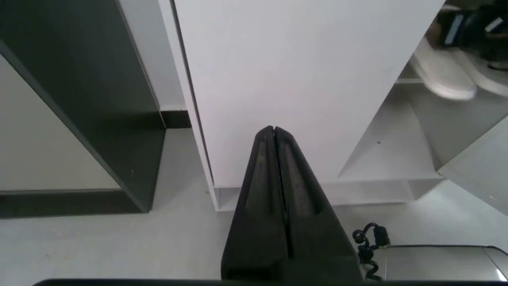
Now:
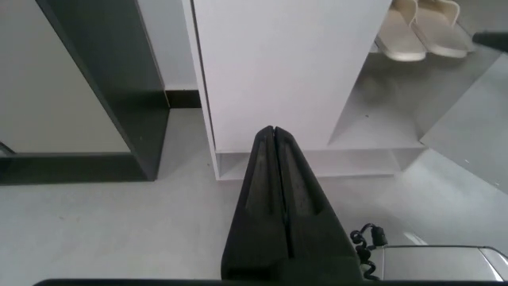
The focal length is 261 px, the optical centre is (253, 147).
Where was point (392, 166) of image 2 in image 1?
[405, 195]
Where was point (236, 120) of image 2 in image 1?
[237, 157]
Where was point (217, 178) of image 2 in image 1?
[216, 209]
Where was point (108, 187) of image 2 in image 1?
[98, 220]
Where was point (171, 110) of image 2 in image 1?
[167, 130]
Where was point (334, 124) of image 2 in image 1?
[345, 158]
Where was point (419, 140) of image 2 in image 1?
[437, 171]
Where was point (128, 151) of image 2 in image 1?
[118, 186]
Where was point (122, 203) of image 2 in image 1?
[113, 238]
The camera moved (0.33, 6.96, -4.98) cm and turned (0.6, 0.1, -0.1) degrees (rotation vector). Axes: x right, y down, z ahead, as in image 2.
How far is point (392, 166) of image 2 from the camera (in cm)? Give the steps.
Match in image 1: (405, 195)
Lens distortion: small
Without the rotation = (405, 195) rotated by (-0.6, -0.1, 0.1) degrees = (405, 198)
Disparity in y = 198 − 166 = 32 px
Pixels from centre = 198 − 147 = 51 px
Depth = (focal length × move down − pixels from centre × move ahead) ÷ disparity = (261 × 6.96 − 51 × (-4.98)) ÷ 32 = (1816.56 − (-253.98)) ÷ 32 = 2070.54 ÷ 32 = 64.7 cm
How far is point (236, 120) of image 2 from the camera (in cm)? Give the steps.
Match in image 1: (237, 157)
Lens distortion: small
Without the rotation = (237, 157) rotated by (-0.6, -0.1, 0.1) degrees = (237, 160)
Disparity in y = 160 − 120 = 40 px
Pixels from centre = 160 − 147 = 13 px
Depth = (focal length × move down − pixels from centre × move ahead) ÷ disparity = (261 × 6.96 − 13 × (-4.98)) ÷ 40 = (1816.56 − (-64.74)) ÷ 40 = 1881.3 ÷ 40 = 47.0 cm
